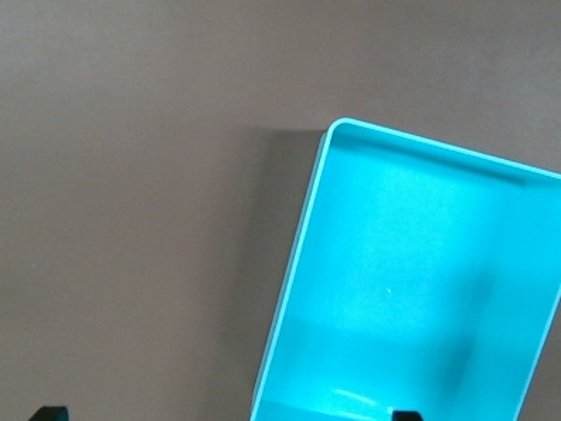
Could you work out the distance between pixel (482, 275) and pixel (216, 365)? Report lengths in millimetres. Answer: They're about 302 millimetres apart.
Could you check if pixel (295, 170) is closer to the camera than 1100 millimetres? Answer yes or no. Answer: yes
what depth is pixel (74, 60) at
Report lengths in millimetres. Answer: Looks like 530 millimetres.
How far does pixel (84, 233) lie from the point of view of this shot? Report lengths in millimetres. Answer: Around 557 millimetres.
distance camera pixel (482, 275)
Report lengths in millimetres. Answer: The depth is 589 millimetres.
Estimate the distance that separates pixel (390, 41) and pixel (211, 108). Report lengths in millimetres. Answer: Close to 188 millimetres.
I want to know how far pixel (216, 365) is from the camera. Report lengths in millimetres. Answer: Roughly 589 millimetres.
